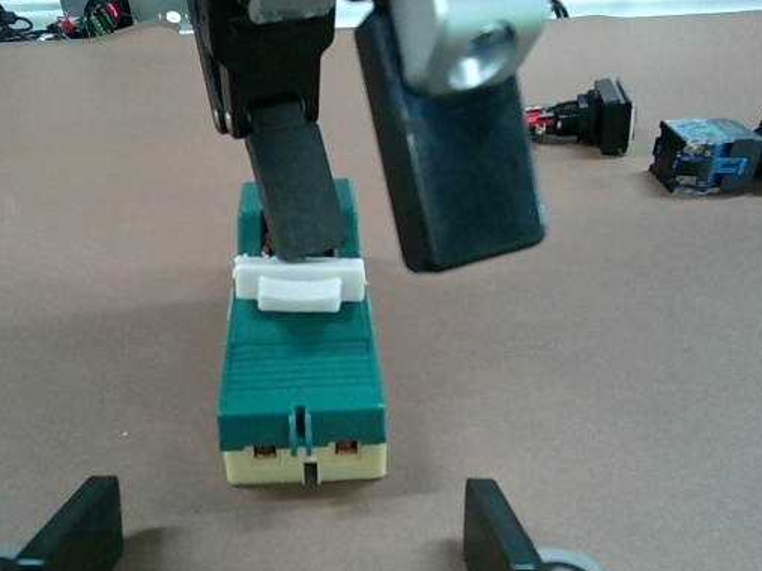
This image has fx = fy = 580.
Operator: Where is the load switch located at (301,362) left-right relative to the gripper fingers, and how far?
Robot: right 3 millimeters
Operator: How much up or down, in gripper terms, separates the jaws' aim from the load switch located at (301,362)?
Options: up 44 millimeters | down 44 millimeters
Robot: up 44 millimeters
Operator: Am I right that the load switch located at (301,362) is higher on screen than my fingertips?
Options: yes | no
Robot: yes
